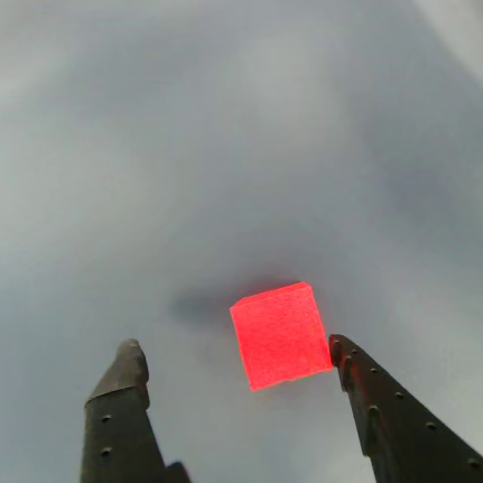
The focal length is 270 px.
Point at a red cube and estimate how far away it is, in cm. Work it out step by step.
Pixel: (280, 333)
Endpoints: (239, 346), (321, 324)
Size in pixels = sqrt((321 - 239)^2 + (346 - 324)^2) = 85 px
Actual size: about 3.8 cm
Distance from the camera = focal length * actual size / size in pixels = 270 * 3.8 / 85 = 12.1 cm
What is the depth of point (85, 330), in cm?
15.2
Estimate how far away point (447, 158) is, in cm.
17.2
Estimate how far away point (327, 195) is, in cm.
16.6
